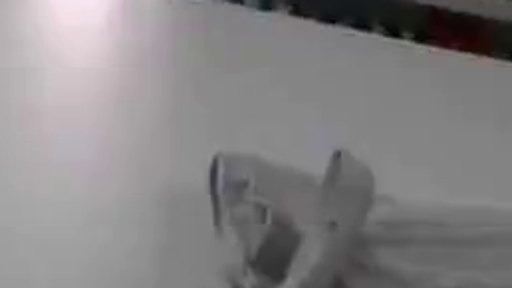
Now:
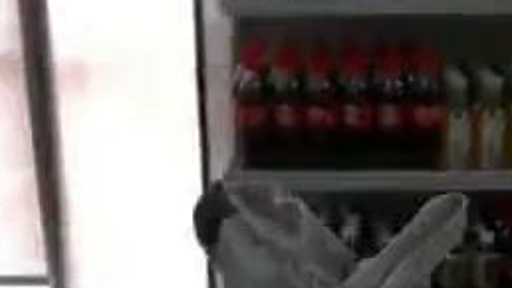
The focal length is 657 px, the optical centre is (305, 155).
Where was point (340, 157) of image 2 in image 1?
out of view
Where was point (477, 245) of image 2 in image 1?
hidden
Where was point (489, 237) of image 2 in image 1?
hidden
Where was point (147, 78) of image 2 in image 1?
out of view
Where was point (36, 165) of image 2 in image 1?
out of view
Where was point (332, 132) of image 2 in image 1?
out of view
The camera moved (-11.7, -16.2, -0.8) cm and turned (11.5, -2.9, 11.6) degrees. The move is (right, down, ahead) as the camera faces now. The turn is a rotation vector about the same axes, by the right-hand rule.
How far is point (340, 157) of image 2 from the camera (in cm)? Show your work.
Same point in image 1: out of view, so can't triangulate
Depth ≈ 138.9 cm
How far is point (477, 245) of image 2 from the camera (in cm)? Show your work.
Same point in image 1: hidden, so can't triangulate
Depth ≈ 139.5 cm
